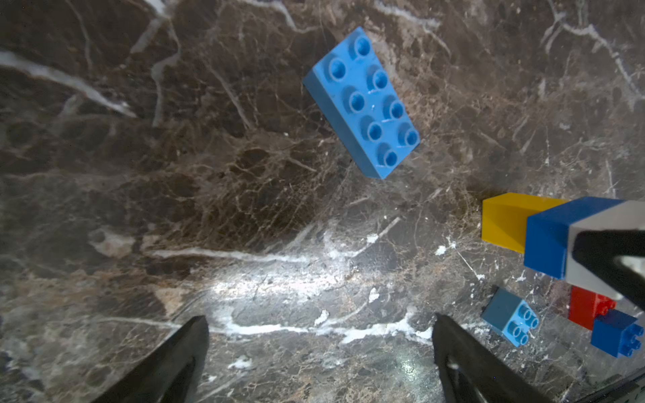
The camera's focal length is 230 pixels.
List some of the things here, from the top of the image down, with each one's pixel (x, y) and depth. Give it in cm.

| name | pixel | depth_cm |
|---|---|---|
| light blue toy brick | [350, 85] | 10.9 |
| yellow toy brick | [505, 216] | 16.3 |
| light blue toy brick | [547, 232] | 13.0 |
| light blue toy brick | [508, 315] | 18.9 |

